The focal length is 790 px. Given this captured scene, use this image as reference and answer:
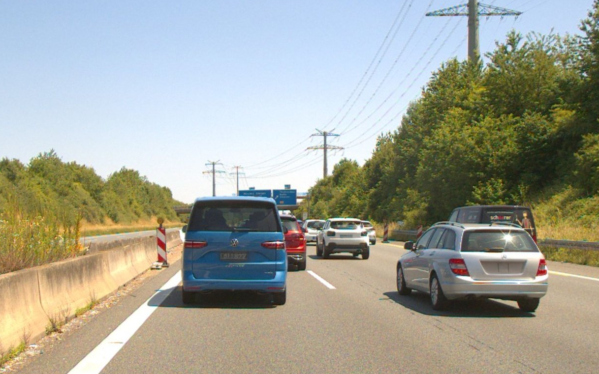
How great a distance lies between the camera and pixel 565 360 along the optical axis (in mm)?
8814

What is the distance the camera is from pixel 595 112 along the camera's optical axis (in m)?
46.1

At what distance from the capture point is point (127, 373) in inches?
303

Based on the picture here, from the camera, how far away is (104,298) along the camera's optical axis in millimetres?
14216

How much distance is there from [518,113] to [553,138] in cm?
957

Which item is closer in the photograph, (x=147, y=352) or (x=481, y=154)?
(x=147, y=352)

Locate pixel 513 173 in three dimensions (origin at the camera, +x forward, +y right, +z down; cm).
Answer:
(5450, 1438, -88)

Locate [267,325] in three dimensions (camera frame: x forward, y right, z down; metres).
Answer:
(11.35, -0.45, 1.90)

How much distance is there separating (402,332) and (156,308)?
456cm

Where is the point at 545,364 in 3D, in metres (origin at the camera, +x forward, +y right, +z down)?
(8.50, 2.59, 1.80)

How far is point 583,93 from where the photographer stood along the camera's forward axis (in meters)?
47.4

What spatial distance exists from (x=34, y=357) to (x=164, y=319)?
345 cm

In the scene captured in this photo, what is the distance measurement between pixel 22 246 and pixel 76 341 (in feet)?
10.0

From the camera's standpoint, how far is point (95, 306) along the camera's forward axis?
42.9ft

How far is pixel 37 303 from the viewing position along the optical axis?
10.1 m

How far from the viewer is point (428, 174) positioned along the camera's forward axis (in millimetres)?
64694

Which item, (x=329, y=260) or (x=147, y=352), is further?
(x=329, y=260)

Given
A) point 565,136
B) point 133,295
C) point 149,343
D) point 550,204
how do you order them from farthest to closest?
point 565,136, point 550,204, point 133,295, point 149,343

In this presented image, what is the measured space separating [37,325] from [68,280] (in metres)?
2.46

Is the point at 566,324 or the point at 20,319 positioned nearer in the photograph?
the point at 20,319

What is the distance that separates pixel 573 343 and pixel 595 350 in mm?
457

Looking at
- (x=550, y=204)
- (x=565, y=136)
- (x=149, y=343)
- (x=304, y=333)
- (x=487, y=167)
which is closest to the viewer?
(x=149, y=343)

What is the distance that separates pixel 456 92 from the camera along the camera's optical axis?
74609mm
